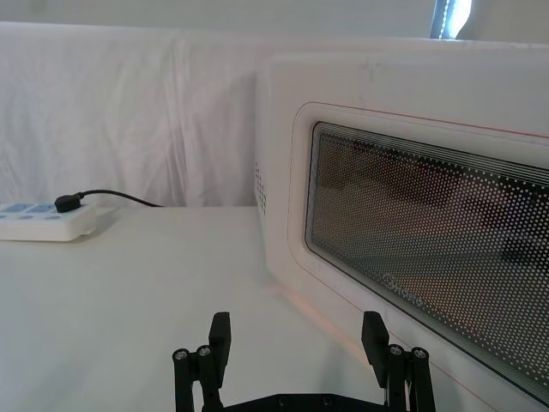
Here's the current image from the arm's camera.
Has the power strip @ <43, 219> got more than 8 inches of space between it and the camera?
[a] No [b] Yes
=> b
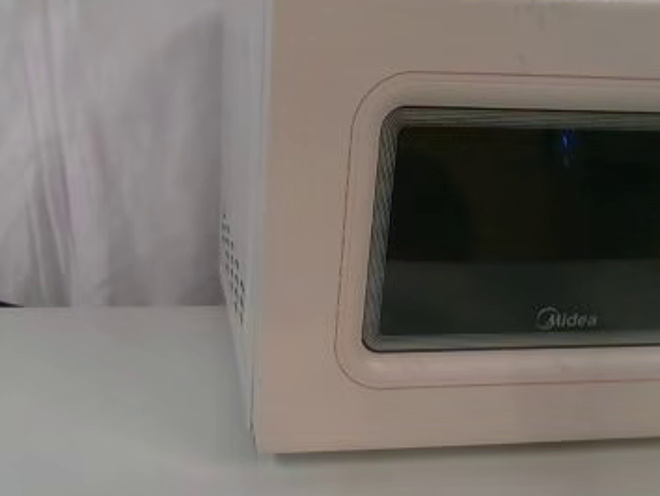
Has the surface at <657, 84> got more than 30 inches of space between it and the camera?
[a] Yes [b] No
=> b
